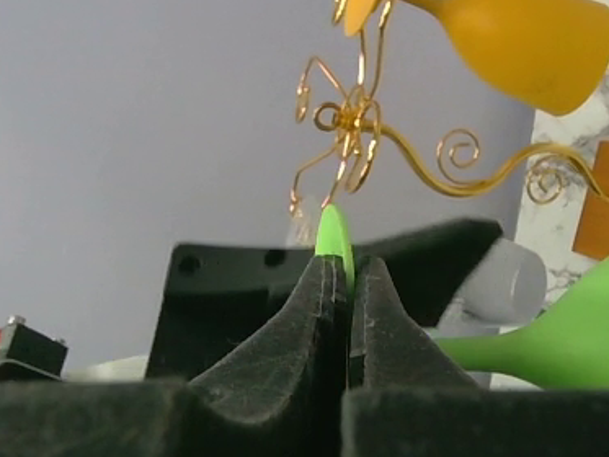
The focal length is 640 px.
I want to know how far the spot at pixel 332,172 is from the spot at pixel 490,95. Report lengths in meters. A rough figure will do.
~0.25m
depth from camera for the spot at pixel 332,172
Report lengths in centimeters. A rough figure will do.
Depth: 77cm.
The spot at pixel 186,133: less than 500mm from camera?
No.
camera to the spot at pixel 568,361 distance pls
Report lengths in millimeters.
Looks like 152mm.
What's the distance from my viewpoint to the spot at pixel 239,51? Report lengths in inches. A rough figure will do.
Somewhere near 29in.
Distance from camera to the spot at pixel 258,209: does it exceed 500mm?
Yes.
